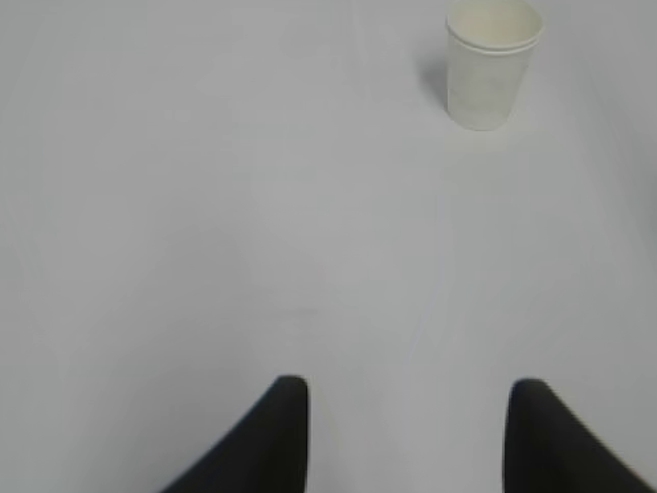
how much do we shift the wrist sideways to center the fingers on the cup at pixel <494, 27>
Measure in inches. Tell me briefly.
From here, 2.6in to the right.
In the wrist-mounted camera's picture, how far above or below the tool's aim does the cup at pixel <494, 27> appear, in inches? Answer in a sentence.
The cup at pixel <494, 27> is 1.7in up.
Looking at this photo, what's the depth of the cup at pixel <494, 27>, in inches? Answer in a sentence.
The camera is 20.0in from the cup at pixel <494, 27>.
